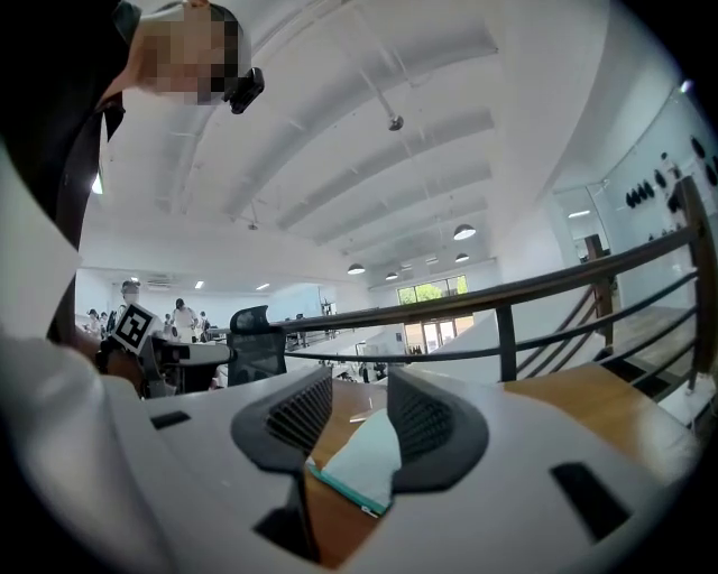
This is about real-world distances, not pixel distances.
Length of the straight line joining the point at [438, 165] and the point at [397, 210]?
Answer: 1.59 m
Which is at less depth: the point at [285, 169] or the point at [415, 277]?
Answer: The point at [285, 169]
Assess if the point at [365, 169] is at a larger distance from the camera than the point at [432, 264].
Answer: No
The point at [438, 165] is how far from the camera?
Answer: 3.07 m
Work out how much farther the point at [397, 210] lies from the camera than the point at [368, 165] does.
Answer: 1.30 m
